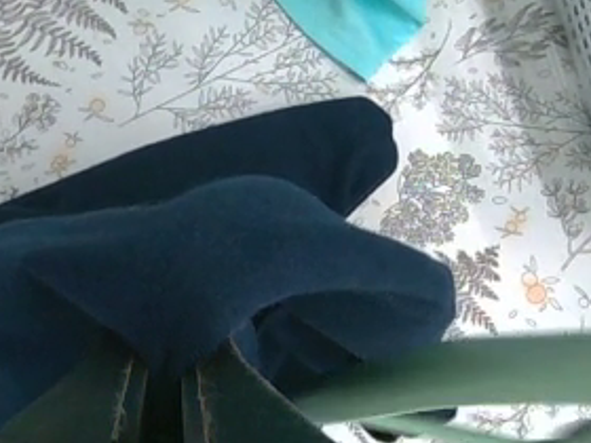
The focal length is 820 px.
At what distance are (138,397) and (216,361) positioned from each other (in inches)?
0.58

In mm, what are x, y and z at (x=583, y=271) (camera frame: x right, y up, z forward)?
(176, -30, 537)

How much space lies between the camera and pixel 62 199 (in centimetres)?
47.0

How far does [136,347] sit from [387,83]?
1.432 feet

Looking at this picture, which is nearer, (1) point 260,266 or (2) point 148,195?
(1) point 260,266

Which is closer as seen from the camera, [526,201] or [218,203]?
[218,203]

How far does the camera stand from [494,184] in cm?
53.3

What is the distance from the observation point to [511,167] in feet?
1.762

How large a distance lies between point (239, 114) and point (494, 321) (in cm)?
20.0

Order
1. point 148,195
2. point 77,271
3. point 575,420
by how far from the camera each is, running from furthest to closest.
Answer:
point 575,420
point 148,195
point 77,271

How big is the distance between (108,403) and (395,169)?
42.8 cm

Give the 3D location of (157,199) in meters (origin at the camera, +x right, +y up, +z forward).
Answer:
(-0.082, 0.013, 0.480)

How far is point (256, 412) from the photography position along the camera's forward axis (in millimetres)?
92

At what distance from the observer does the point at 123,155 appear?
19.02 inches

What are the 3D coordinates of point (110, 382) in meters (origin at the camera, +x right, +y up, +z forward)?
(-0.022, -0.020, 0.098)

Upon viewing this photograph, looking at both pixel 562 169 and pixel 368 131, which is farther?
pixel 562 169

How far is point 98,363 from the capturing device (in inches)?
4.10

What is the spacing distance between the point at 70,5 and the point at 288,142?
16.0cm

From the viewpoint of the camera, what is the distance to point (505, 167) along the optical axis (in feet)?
1.759

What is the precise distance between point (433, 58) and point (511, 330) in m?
0.176

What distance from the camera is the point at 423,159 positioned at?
526 millimetres

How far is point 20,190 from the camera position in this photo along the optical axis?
474 mm

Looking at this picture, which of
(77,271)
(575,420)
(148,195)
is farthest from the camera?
(575,420)
